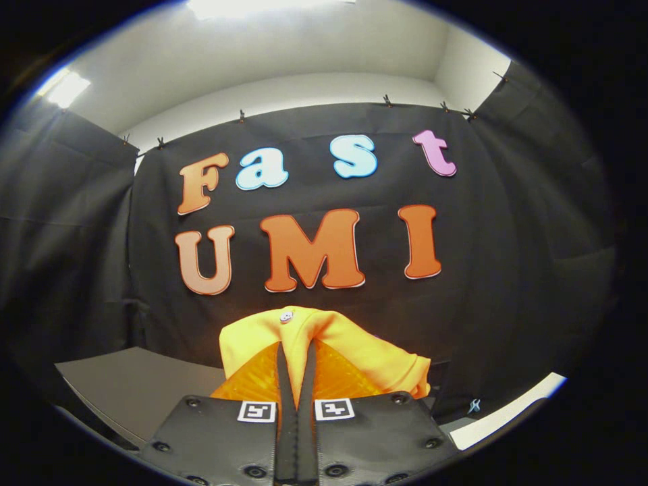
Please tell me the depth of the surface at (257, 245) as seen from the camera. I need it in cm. Approximately 80.3 cm
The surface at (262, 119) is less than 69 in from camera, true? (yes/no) Yes
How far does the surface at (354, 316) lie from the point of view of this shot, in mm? Approximately 756 mm
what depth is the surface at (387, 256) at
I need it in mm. Approximately 791 mm
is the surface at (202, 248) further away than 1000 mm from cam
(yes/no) No
